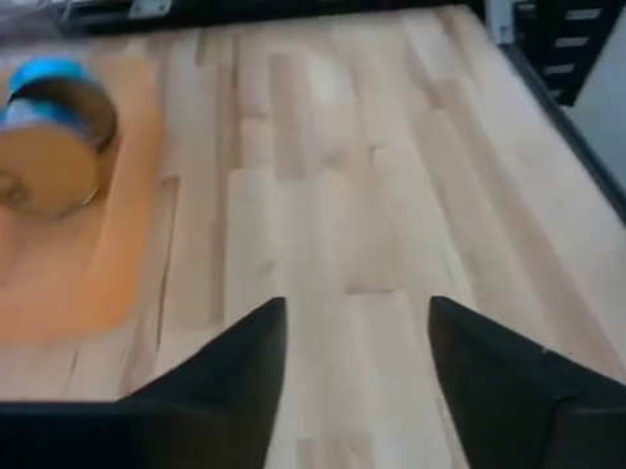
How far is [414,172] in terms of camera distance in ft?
1.233

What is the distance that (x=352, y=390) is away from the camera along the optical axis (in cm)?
26.1

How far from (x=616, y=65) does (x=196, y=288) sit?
7.810ft

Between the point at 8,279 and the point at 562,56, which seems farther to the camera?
the point at 562,56

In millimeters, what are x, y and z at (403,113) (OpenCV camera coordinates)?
(92, -123, 428)

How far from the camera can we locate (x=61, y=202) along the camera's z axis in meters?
0.358

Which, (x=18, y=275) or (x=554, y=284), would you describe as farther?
(x=18, y=275)

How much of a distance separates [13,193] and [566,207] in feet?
1.467

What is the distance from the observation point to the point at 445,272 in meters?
0.310

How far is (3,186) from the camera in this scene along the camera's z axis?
0.331 m

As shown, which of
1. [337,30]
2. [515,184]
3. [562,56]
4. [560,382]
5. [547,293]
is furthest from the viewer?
[562,56]

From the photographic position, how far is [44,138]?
32.1cm

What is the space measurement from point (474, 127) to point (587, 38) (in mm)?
367

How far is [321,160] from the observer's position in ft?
1.284

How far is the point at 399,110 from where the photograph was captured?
432mm

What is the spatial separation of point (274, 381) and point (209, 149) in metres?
0.353

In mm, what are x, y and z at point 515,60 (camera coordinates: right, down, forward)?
(234, -201, 480)
